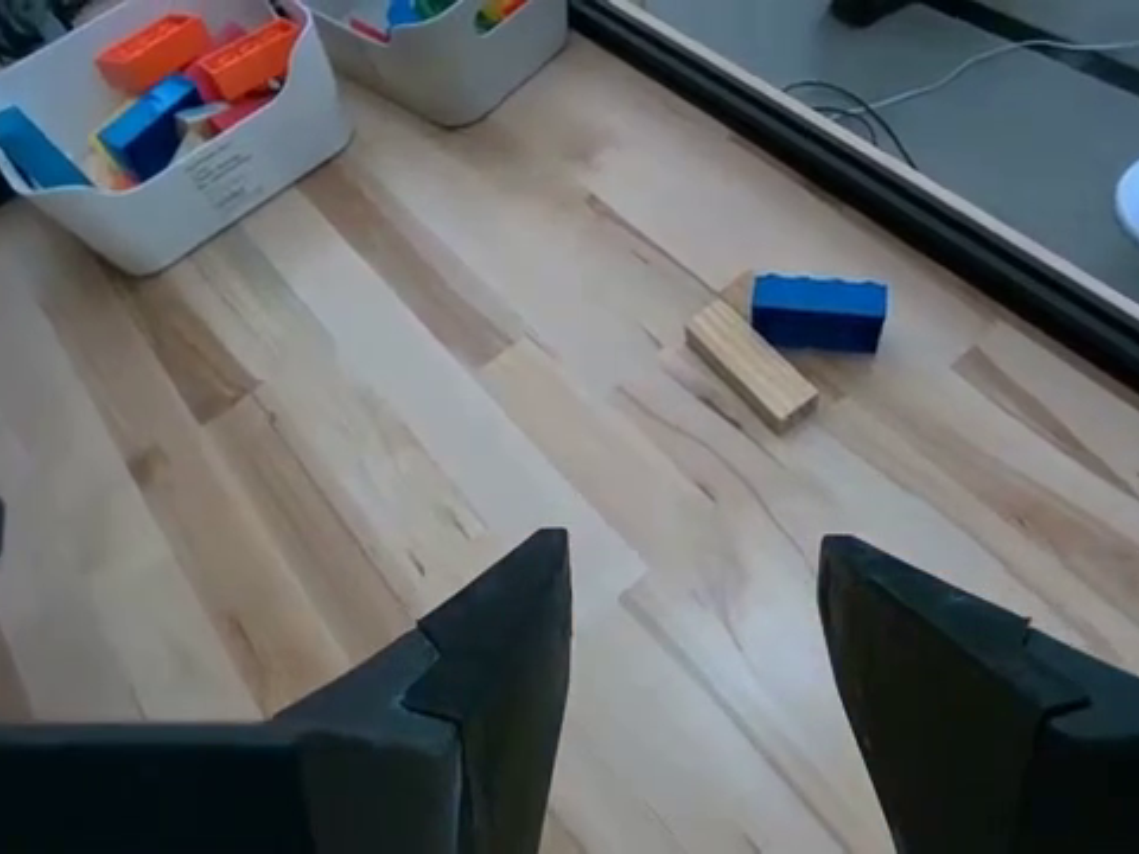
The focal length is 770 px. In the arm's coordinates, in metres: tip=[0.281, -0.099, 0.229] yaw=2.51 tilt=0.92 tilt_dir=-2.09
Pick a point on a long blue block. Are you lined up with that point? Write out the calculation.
Long blue block: pixel (812, 311)
Spot straight below the gripper: (740, 785)
Offset right in the picture: about 0.052 m
Offset up in the picture: about 0.205 m
Picture right, in the arm's axes = (cos(yaw), sin(yaw)) = (cos(2.51), sin(2.51)) = (-0.807, 0.590)
Picture up, in the arm's axes = (-sin(yaw), cos(yaw)) = (-0.590, -0.807)
Move = offset right * picture right + offset up * picture up = 0.052 * (-0.807, 0.590) + 0.205 * (-0.590, -0.807) = (-0.163, -0.135) m
Goal = tip + move = (0.281, -0.099) + (-0.163, -0.135) = (0.118, -0.234) m
Length of the move = sqrt((-0.163)^2 + (-0.135)^2) = 0.212 m
Lined up (within 0.02 m)? 0.212 >= 0.02, so no
